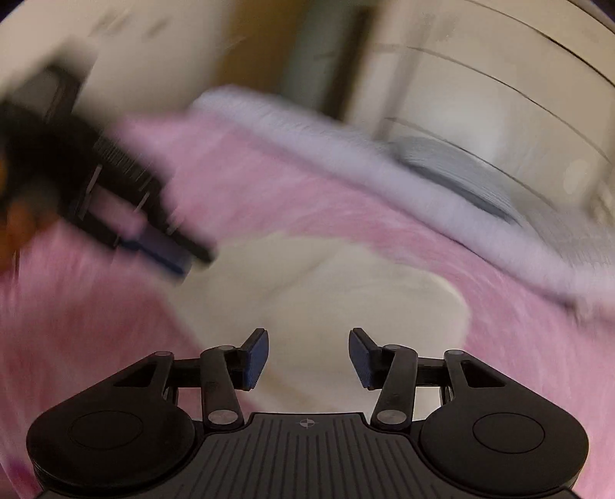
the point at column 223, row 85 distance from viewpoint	171.2 cm
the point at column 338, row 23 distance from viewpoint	247.3 cm
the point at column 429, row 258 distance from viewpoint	55.3 cm
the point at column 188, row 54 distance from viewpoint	141.5 cm
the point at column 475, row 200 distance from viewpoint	70.7 cm
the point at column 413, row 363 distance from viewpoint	8.2 cm
